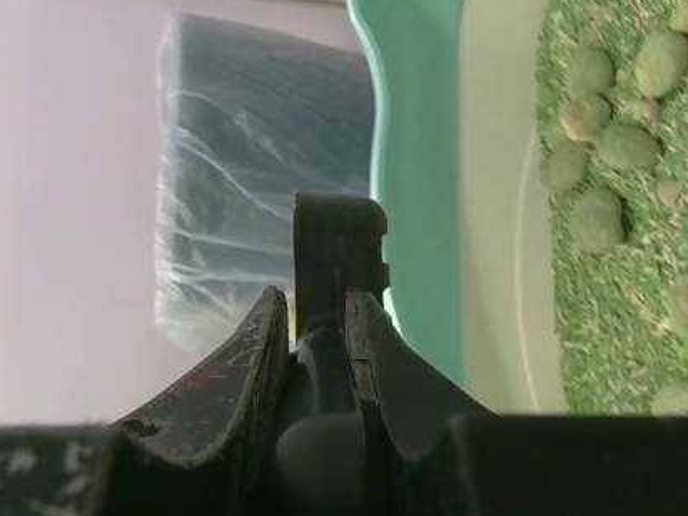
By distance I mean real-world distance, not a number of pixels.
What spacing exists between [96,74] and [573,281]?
0.688 meters

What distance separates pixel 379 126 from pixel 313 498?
13.09 inches

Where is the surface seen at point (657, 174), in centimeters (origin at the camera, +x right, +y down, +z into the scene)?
(17.2, -4.6, 35.7)

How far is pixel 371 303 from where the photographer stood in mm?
134

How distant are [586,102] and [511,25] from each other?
93 mm

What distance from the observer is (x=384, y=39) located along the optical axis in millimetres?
395

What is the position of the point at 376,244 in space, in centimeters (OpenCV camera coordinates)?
(0.9, -0.4, 18.7)

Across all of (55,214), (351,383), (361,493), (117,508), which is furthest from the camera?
(55,214)

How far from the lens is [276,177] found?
16.54 inches

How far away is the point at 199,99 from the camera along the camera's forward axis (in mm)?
413

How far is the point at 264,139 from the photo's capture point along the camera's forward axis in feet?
1.380

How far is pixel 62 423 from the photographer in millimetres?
802

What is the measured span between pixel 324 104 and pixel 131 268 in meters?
0.486

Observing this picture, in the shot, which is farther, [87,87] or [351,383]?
[87,87]

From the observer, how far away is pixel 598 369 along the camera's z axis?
0.403 metres

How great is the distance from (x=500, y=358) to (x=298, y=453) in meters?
0.371

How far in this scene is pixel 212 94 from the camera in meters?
0.418

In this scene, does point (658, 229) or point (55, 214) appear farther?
point (55, 214)

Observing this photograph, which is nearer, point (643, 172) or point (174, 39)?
point (643, 172)

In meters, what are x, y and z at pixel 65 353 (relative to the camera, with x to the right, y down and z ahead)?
(-0.341, 0.116, 0.810)

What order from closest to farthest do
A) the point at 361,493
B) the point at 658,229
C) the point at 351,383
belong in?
the point at 361,493 → the point at 351,383 → the point at 658,229

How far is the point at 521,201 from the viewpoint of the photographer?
444mm

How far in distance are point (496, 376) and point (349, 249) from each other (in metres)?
0.280
